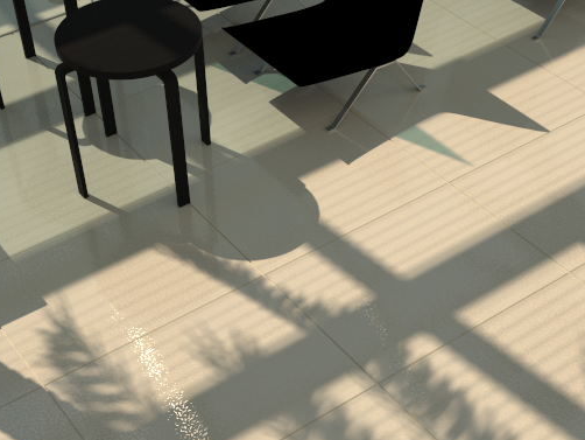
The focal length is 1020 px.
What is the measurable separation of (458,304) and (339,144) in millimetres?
1294

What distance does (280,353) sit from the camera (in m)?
4.32

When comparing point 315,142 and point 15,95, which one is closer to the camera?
point 315,142

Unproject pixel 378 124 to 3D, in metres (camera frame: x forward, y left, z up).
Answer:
(5.60, -0.46, 0.50)

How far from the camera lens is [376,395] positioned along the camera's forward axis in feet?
13.6

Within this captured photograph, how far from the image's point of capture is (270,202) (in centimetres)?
510

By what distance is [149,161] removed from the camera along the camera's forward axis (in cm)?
536

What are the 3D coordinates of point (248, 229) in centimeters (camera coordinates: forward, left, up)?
(494, 21, -5)

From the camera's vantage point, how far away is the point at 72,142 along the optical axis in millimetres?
4923

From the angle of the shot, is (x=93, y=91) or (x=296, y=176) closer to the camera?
(x=296, y=176)

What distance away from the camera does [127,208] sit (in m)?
5.07

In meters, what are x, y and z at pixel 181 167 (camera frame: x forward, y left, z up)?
(4.93, 0.53, 0.24)

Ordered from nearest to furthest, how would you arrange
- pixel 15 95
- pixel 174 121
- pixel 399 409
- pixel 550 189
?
pixel 399 409, pixel 174 121, pixel 550 189, pixel 15 95

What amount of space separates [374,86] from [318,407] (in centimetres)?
235

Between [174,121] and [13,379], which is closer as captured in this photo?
[13,379]

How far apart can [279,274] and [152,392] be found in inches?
34.7

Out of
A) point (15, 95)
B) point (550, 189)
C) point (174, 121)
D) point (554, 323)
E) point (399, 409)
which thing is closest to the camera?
point (399, 409)

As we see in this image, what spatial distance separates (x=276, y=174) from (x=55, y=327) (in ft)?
4.75

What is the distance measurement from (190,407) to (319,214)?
4.40 ft

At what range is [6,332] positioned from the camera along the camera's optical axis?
14.5 ft

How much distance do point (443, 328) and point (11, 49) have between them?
129 inches

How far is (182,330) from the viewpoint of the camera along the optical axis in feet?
14.5

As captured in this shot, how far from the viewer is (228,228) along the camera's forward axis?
16.2ft
